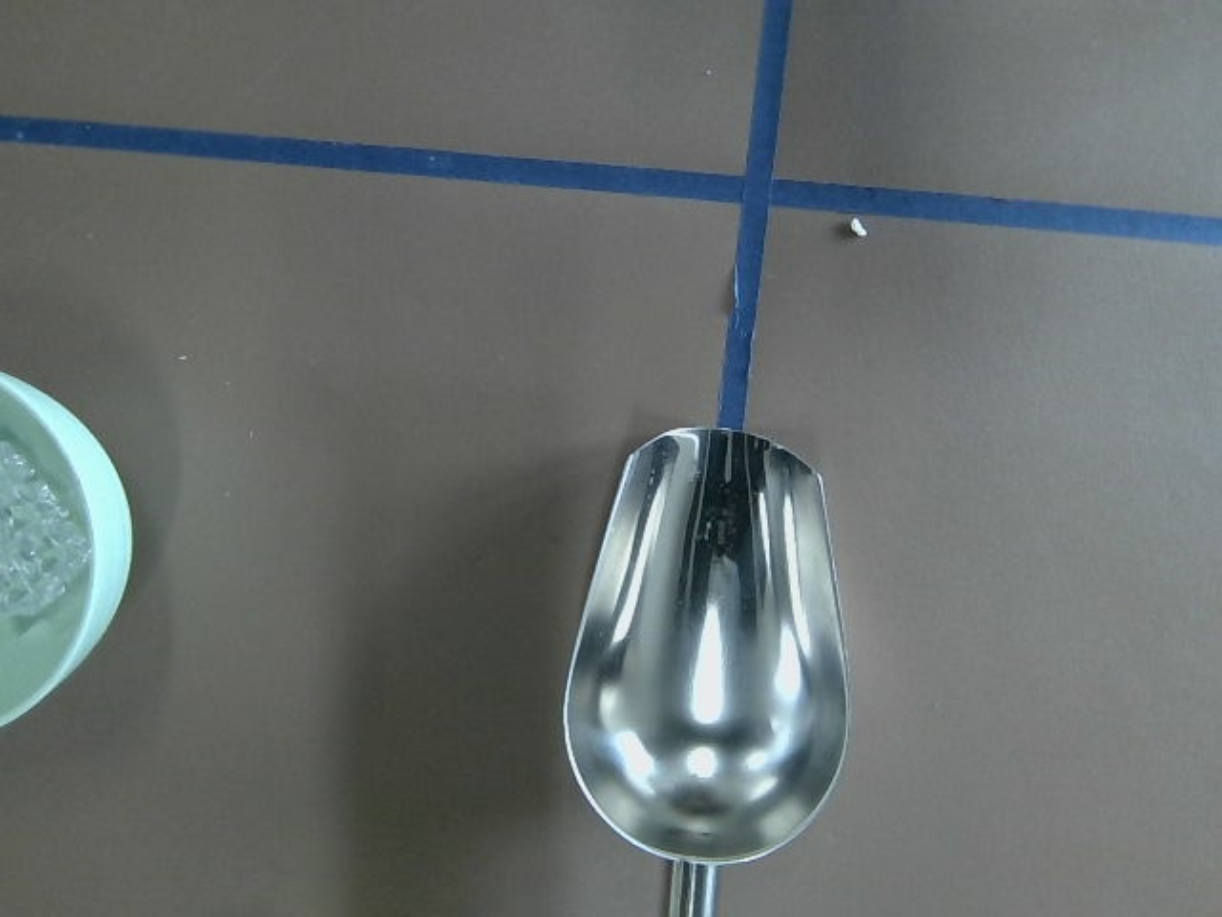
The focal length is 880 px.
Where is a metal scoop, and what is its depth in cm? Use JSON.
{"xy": [707, 698], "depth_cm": 31.4}
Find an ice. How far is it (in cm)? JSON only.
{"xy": [44, 543], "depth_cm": 33.9}
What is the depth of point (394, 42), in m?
0.333
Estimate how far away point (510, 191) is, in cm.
33.3
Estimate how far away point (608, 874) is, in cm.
34.5
